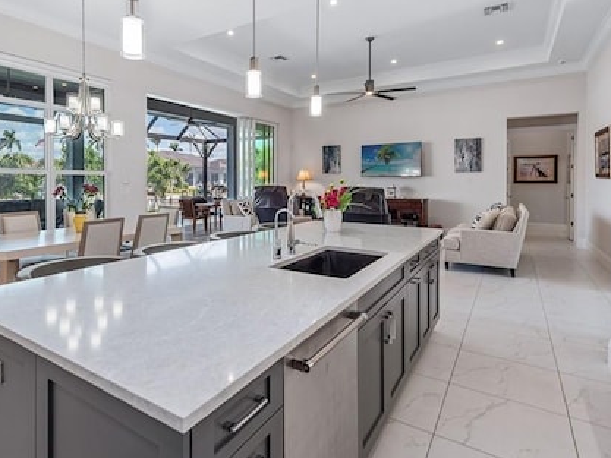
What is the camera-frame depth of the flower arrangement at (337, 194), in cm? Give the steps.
Edges: (342, 180), (342, 212)
Actual span across the line of sight ≈ 24.7 cm
Span in pixels = 212 - 180 = 32 px
Focal length ≈ 390 px
Depth = focal length * actual span / span in pixels = 390 * 24.7 / 32 = 301.0 cm
